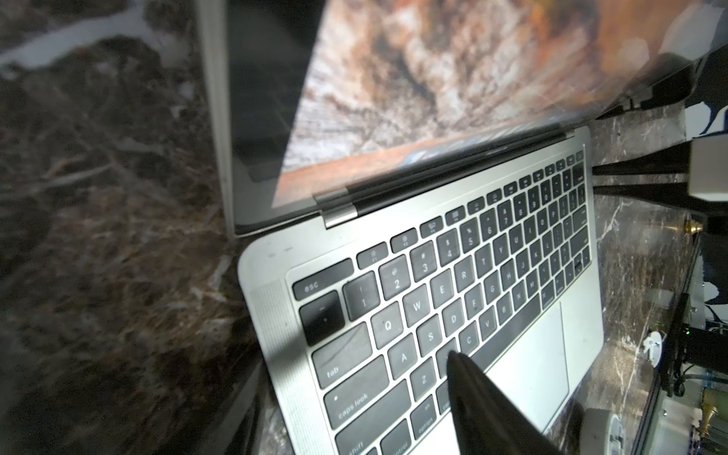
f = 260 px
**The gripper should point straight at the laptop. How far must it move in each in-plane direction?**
Right by 2.5 cm, then up by 4.2 cm.

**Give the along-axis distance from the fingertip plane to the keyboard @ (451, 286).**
4.8 cm.

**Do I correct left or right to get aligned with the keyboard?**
Right.

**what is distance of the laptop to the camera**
12.5 cm.

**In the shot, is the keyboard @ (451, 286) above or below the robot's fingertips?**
Above.

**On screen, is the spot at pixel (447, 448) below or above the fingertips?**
Below.

